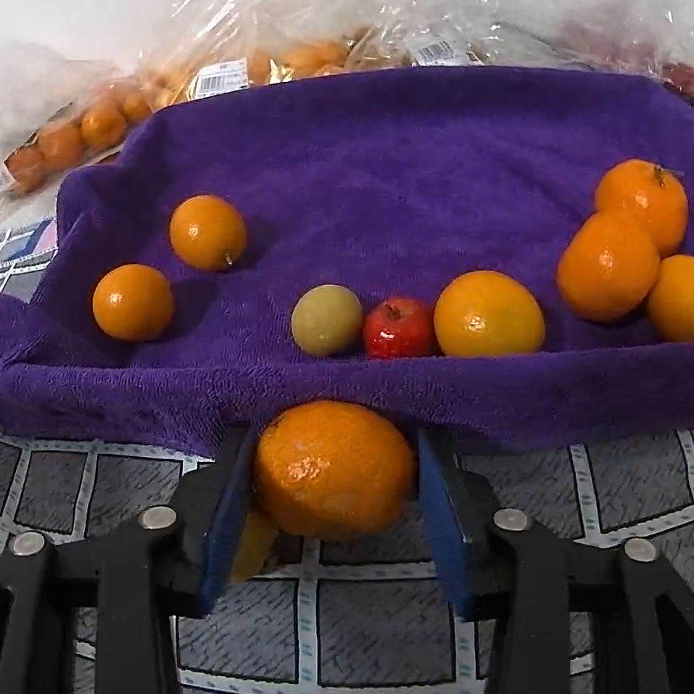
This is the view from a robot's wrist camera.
the orange aperture needed:
4 cm
distance from camera to the purple towel:
23 cm
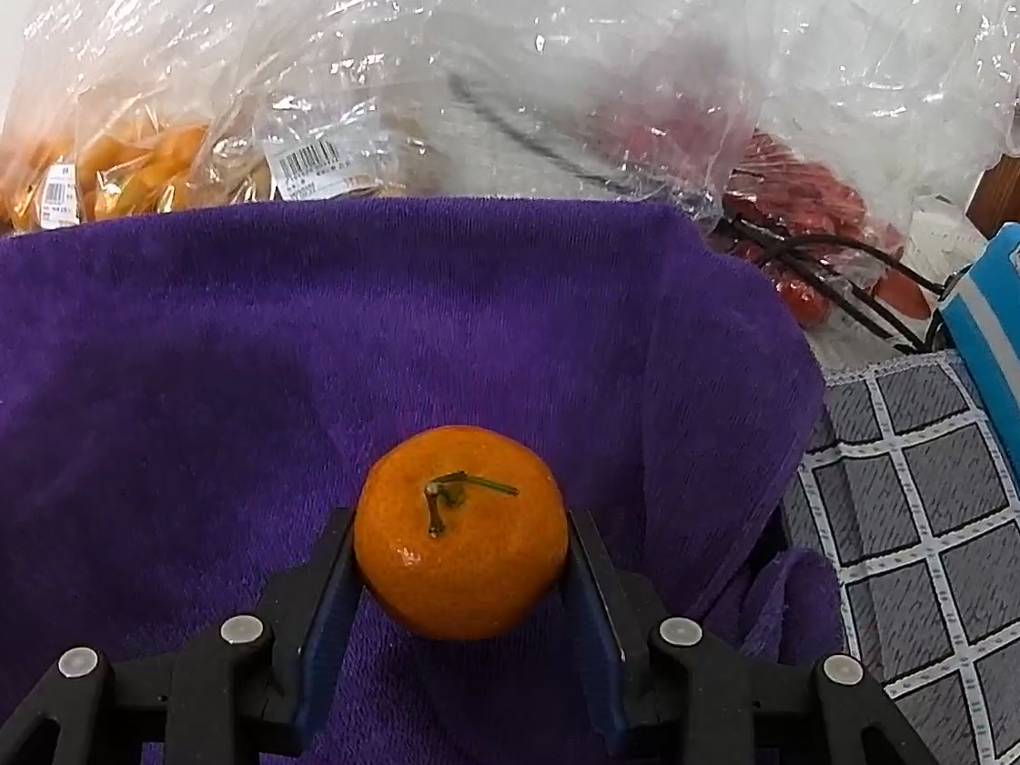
the larger tangerine aperture needed:
4 cm
distance from camera to the larger tangerine:
9 cm
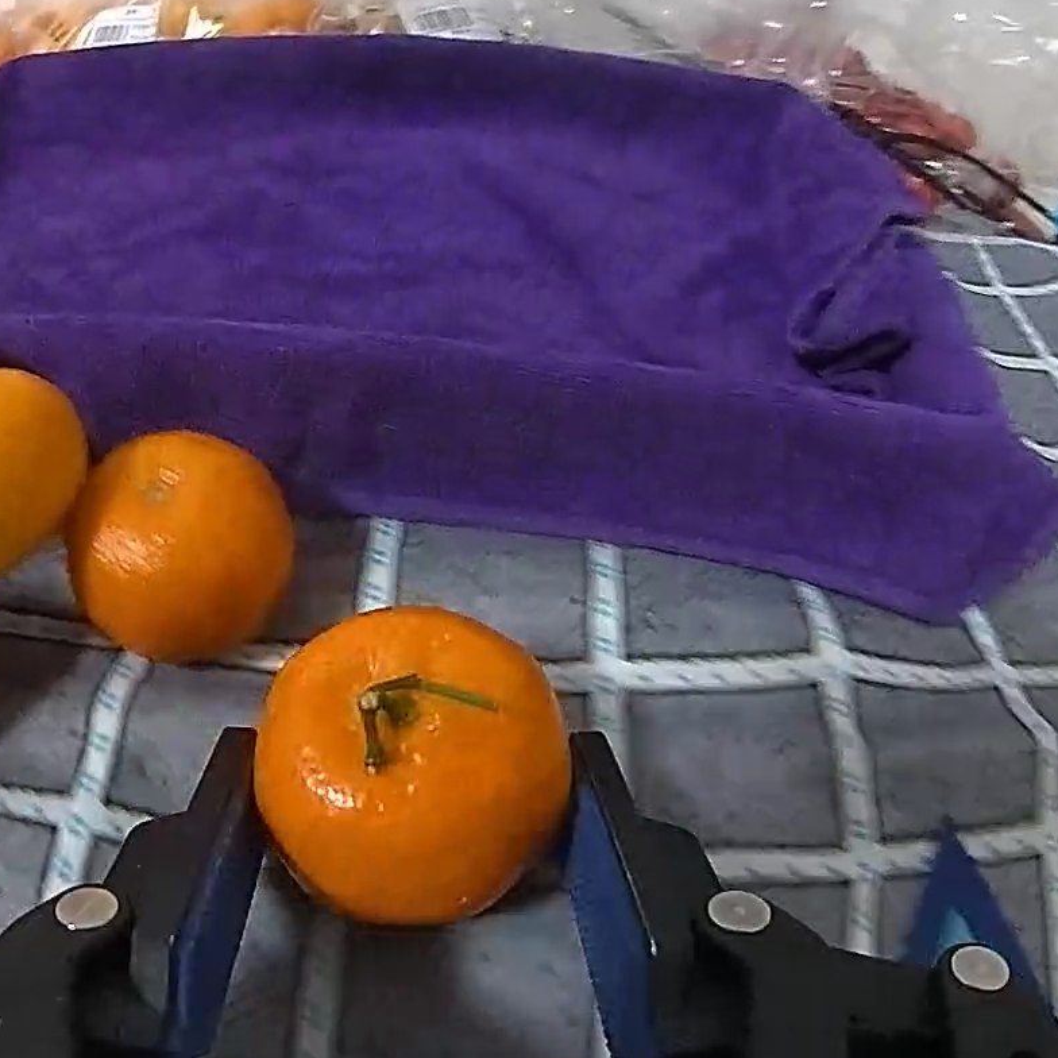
the stemmed mandarin aperture needed:
4 cm
distance from camera to the towel:
22 cm
